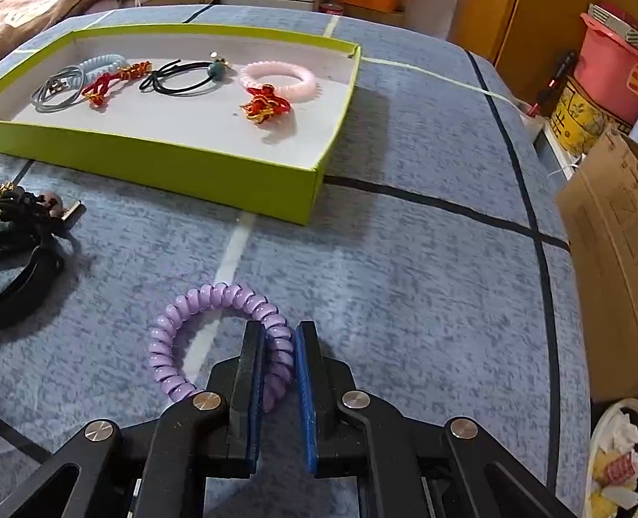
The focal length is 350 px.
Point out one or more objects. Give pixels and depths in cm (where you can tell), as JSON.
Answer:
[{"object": "purple spiral band", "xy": [217, 330]}, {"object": "blue cloth", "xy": [422, 274], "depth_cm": 15.1}]

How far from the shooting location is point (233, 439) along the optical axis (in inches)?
2.73

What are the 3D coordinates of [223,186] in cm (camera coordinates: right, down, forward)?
(-4.1, -3.2, 14.6)

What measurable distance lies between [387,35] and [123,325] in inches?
14.23

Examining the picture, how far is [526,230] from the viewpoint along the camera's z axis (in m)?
0.18

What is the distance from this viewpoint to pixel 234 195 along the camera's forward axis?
0.493ft

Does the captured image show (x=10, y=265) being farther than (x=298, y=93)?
No

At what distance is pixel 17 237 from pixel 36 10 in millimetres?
1159

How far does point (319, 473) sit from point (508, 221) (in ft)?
0.55

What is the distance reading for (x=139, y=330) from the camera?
0.394 ft

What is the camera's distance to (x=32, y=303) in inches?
4.36

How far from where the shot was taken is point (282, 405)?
0.11m

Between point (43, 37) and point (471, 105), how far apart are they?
0.52 metres

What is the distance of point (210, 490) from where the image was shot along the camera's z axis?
92mm

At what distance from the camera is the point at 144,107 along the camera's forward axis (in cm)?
19.5

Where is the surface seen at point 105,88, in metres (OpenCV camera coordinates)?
(-0.151, -0.123, 0.196)

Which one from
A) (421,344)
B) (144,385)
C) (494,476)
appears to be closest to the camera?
(494,476)

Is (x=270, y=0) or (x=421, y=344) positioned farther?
(x=270, y=0)
